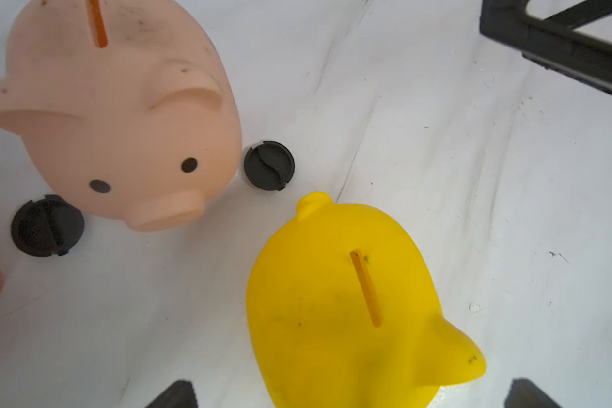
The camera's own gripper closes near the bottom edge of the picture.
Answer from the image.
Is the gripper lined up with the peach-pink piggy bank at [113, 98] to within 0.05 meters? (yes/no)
No
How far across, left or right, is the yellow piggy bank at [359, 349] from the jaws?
Close to 0.002 meters right.
